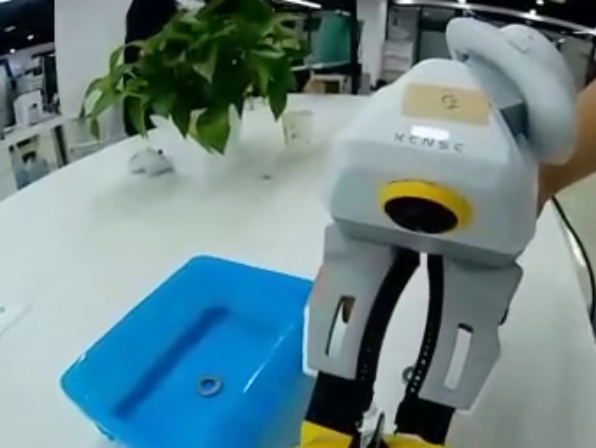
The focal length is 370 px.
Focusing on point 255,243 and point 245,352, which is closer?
point 245,352

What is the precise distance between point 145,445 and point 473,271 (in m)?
0.180

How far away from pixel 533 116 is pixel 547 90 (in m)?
0.011

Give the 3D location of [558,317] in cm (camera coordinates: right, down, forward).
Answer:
(24.5, 8.4, 28.1)

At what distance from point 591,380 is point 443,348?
20.5 cm

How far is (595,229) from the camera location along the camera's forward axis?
205.1 centimetres

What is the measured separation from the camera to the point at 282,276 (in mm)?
282

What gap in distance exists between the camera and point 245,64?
1.820ft

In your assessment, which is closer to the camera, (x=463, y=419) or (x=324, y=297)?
(x=324, y=297)

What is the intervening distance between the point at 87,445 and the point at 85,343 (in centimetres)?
11.6

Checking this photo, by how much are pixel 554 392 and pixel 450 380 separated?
16.8cm

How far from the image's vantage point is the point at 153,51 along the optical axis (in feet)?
1.782

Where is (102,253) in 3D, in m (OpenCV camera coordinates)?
(-0.264, 0.031, 0.448)

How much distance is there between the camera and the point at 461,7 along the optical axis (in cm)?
508.6

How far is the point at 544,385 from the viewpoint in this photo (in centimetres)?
21.6

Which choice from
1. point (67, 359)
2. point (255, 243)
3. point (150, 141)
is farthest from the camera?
point (150, 141)

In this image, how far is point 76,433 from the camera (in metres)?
0.208

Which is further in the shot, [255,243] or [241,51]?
[241,51]

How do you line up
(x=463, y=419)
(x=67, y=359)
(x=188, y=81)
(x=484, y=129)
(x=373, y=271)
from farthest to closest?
(x=188, y=81) > (x=67, y=359) > (x=463, y=419) > (x=373, y=271) > (x=484, y=129)

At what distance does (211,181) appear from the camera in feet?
2.148

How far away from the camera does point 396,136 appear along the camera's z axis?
102 millimetres

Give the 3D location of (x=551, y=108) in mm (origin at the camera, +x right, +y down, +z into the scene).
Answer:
(78, -40, 94)

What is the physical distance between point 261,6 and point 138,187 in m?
0.396
